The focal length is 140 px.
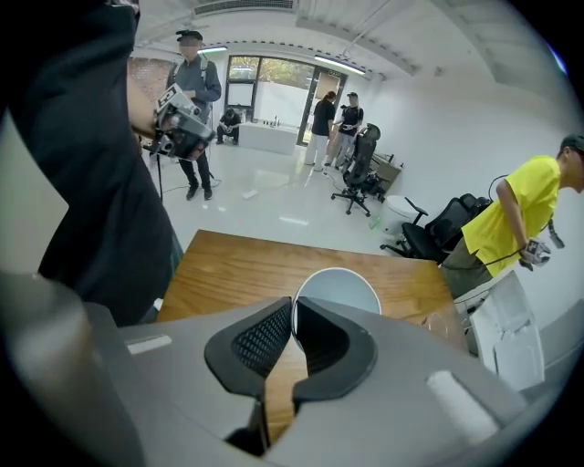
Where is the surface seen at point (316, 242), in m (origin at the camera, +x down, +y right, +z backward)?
(0.147, 0.254, -1.445)

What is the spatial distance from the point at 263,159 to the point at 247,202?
1.615 m

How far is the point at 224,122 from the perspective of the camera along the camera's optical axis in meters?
2.731

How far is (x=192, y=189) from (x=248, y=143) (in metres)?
2.298

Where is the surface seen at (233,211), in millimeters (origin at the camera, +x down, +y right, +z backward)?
(-200, -682, -1501)

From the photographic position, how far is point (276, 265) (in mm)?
331

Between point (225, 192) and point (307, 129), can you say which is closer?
point (225, 192)

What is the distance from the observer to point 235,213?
58.27 inches

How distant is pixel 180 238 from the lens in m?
1.097

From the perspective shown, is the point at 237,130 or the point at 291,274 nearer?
the point at 291,274

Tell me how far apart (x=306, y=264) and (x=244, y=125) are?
374.7 cm

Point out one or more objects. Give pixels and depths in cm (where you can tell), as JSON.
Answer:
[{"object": "table", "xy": [228, 270], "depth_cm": 29.4}, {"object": "cup", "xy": [339, 284]}]

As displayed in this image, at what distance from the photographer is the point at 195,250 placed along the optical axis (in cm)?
30.5

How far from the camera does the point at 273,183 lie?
209.0 centimetres

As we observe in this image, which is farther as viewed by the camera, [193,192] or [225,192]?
[225,192]

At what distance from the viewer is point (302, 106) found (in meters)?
3.405

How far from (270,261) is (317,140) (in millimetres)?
2847

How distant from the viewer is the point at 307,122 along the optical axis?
3768 mm
